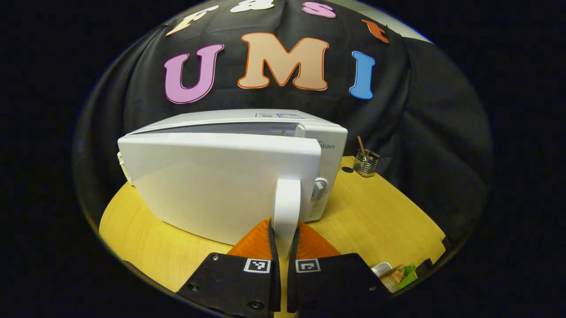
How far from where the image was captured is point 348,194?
41.2 centimetres

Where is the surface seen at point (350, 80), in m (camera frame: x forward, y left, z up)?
(0.489, -0.311, 0.427)

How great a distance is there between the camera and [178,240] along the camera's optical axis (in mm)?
206

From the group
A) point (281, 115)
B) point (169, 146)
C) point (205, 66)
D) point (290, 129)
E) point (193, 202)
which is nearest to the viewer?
point (169, 146)

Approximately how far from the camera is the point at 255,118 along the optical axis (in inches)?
7.89

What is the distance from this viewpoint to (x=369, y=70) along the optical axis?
1.513 ft

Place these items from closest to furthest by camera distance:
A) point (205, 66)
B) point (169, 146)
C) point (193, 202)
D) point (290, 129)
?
1. point (169, 146)
2. point (193, 202)
3. point (290, 129)
4. point (205, 66)

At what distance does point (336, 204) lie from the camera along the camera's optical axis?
0.373 metres

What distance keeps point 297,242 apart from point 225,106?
56.3cm

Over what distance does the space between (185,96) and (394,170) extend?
1.281m

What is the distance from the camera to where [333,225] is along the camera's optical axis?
30.1cm

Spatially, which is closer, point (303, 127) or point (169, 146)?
point (169, 146)

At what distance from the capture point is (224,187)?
0.450ft

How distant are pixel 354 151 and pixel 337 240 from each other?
0.575m

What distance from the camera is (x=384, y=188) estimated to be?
17.38 inches

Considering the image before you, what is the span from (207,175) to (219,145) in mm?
41

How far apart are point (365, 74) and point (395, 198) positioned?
64.8 cm

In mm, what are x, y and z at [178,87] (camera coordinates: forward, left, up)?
(398, 449, 364)

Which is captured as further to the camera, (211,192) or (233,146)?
(211,192)

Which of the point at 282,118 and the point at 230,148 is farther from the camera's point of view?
the point at 282,118

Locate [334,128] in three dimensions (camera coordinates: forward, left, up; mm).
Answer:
(196, -78, 57)

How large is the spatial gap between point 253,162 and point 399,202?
1.749 ft

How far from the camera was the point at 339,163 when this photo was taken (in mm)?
227
